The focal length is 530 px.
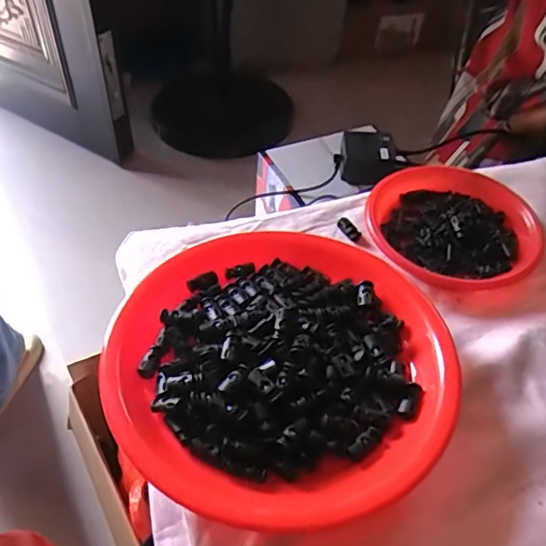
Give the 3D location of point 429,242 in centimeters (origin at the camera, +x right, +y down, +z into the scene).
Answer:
(14.9, -2.9, 52.1)

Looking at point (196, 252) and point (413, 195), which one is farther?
point (413, 195)

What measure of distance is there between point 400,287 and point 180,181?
3.761 feet

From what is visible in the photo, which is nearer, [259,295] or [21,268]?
[259,295]

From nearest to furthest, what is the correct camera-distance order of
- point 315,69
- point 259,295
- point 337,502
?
point 337,502, point 259,295, point 315,69

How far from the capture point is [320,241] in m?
0.483

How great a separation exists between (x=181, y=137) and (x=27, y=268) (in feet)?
2.420

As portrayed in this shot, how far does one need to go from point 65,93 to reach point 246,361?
1193mm

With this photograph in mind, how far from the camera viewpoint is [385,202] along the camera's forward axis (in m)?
0.554

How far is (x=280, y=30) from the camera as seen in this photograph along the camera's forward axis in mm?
1563

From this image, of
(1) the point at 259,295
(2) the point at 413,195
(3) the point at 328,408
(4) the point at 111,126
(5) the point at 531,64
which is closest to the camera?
(3) the point at 328,408

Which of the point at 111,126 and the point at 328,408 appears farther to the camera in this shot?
the point at 111,126

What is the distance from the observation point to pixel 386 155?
0.794m

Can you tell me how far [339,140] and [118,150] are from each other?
86.3cm

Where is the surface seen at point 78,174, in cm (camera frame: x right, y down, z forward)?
(-56.3, -28.3, 152.9)

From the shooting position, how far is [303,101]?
178.9cm

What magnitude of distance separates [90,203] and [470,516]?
1.458m

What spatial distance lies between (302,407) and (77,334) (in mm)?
1694

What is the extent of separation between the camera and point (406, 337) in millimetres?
433

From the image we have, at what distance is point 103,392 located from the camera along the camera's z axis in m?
0.371

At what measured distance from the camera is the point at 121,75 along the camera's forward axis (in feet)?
4.481

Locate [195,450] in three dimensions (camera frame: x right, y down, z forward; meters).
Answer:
(-0.054, 0.122, 0.360)

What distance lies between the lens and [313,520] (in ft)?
1.041
